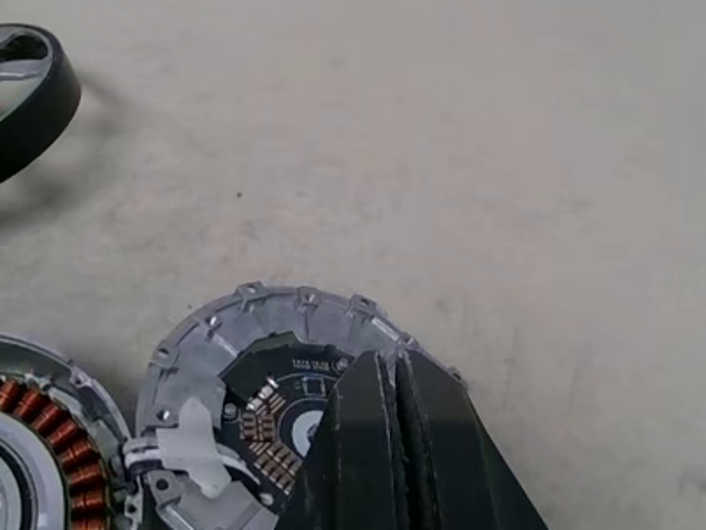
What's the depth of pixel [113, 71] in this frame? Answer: 0.258 metres.
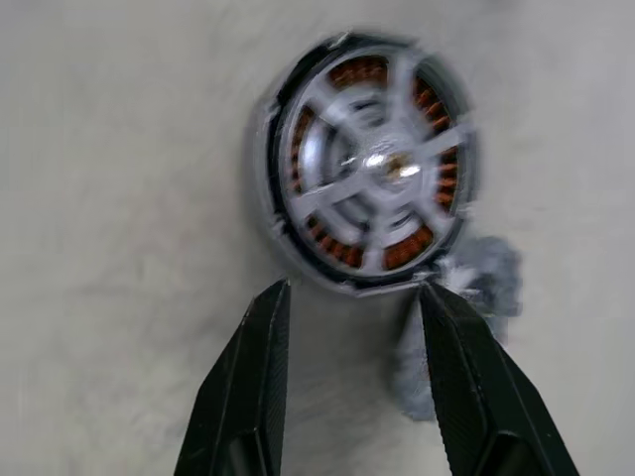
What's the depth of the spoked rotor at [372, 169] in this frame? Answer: 0.138 metres.
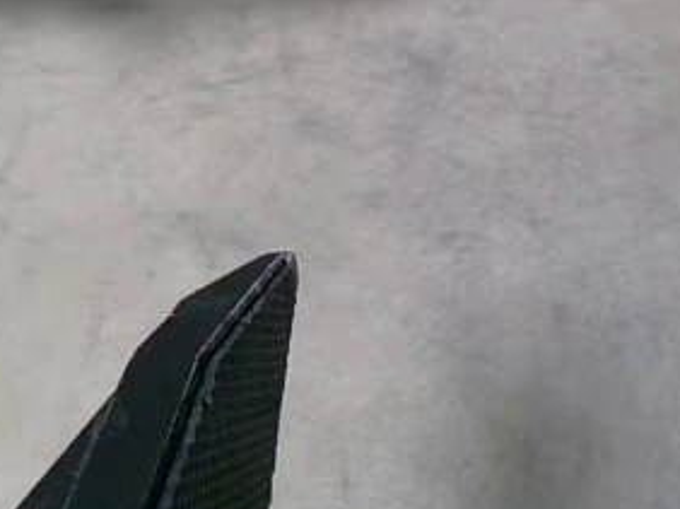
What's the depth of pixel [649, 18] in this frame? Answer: 0.202 metres.
